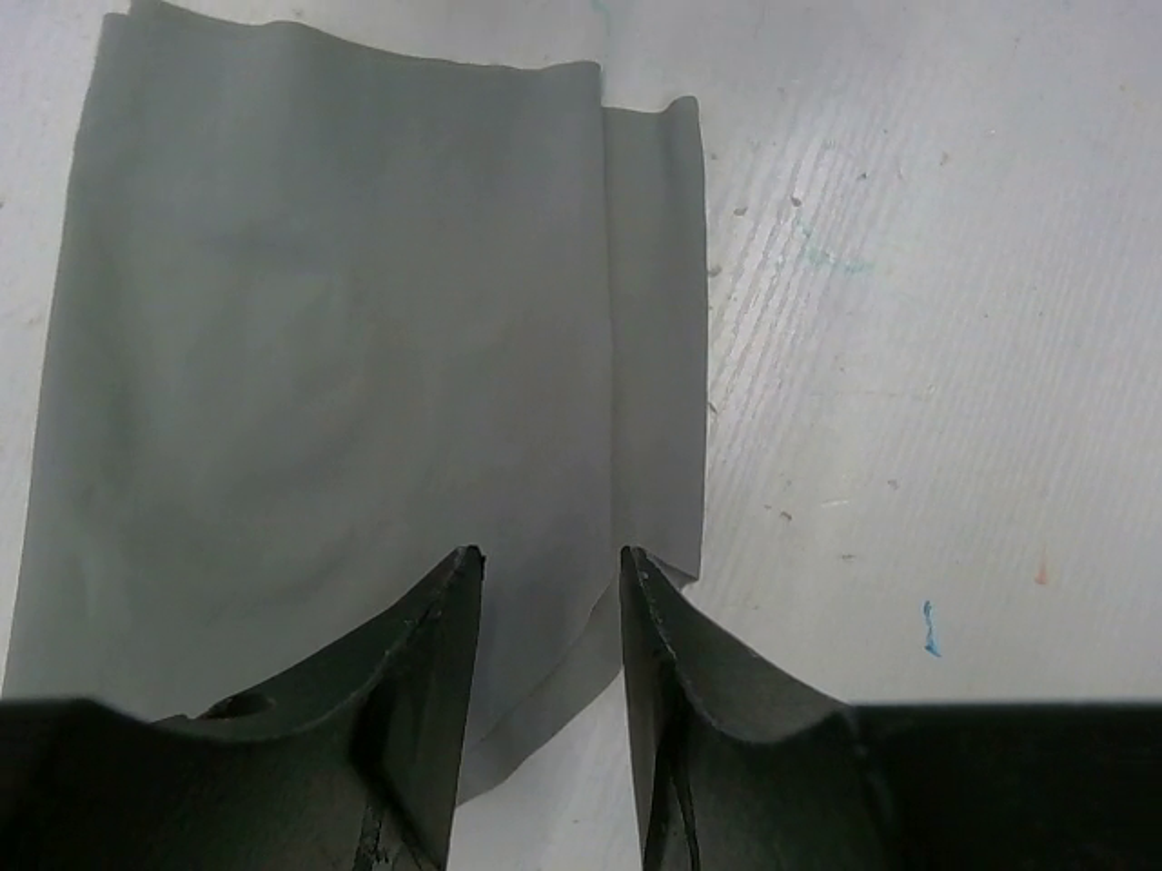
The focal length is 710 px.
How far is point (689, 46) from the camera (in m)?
0.187
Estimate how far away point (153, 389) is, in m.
0.178
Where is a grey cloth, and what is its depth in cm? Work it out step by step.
Location: (376, 325)
Edge pixels: (46, 362), (703, 453)
Apparent size = √((703 − 46)² + (453 − 362)²) = 663 px
True size ≈ 16.9 cm
Depth = focal length × true size ÷ apparent size = 710 × 16.9 ÷ 663 = 18.1 cm
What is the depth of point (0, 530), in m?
0.176
